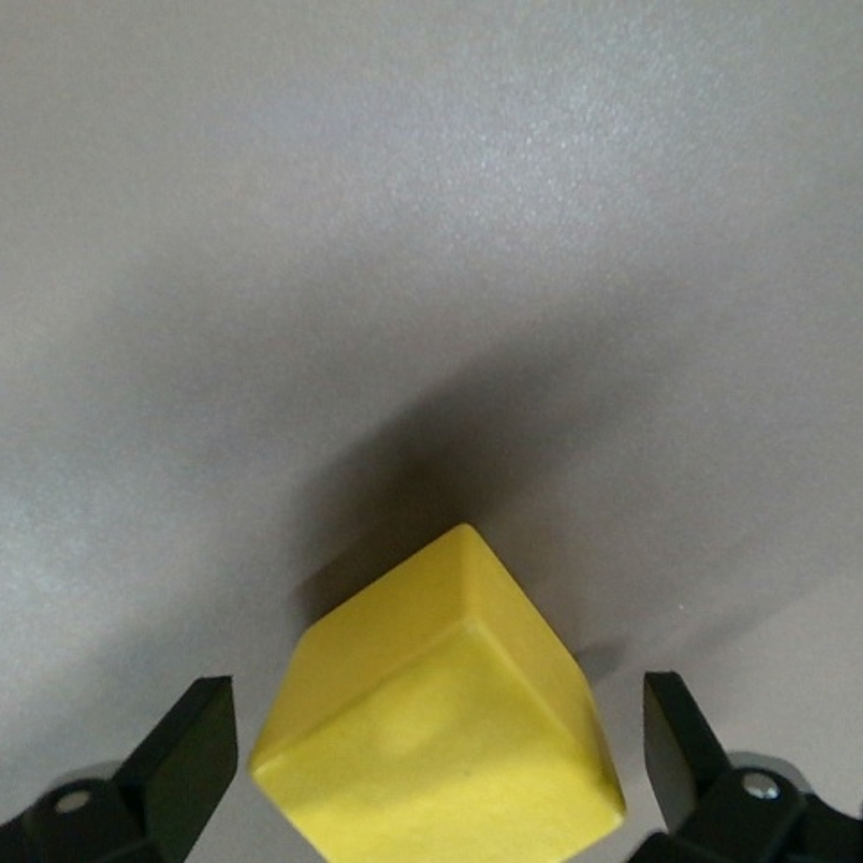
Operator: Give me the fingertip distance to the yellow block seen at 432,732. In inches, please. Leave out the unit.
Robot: 1.9
